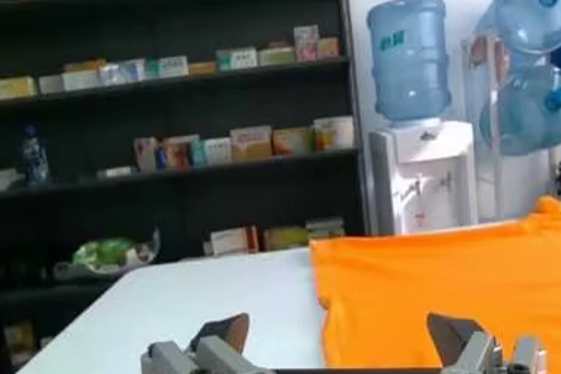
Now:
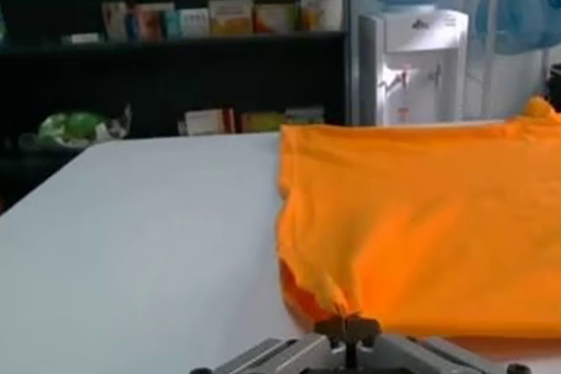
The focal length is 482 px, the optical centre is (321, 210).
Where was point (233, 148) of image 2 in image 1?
[265, 265]
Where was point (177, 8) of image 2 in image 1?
[202, 138]
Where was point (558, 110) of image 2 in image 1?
out of view
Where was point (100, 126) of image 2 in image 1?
[130, 251]
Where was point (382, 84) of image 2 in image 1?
[396, 193]
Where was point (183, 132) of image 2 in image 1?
[209, 251]
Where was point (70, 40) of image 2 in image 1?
[105, 174]
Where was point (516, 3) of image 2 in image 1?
[515, 110]
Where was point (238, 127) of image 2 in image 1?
[262, 243]
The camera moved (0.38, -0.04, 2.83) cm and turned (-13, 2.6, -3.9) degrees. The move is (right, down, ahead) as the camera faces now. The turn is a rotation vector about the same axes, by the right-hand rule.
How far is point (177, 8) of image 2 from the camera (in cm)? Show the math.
Match in image 1: (202, 138)
Lens distortion: small
Corrected for the turn = (202, 138) rotated by (13, -2.6, 3.9) degrees = (179, 9)
Shift in x = 179 - 177 = 2 px, too small to triangulate
Depth ≈ 172.2 cm
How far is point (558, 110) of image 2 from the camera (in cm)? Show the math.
Match in image 1: out of view, so can't triangulate
Depth ≈ 185.0 cm
